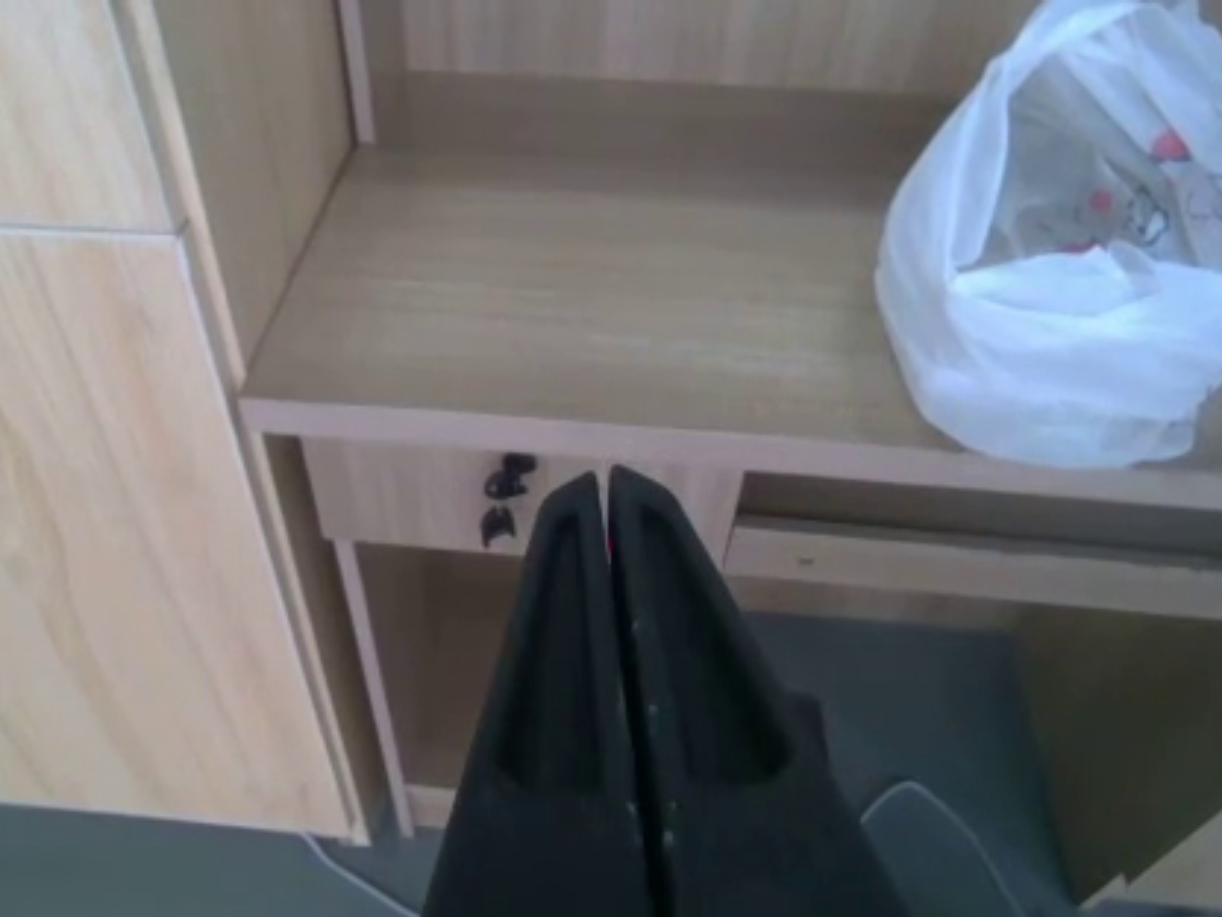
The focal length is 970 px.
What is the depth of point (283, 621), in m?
0.756
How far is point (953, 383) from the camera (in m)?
0.541
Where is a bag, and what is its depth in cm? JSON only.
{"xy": [1020, 289], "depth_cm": 51.0}
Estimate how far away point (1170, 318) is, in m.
0.516
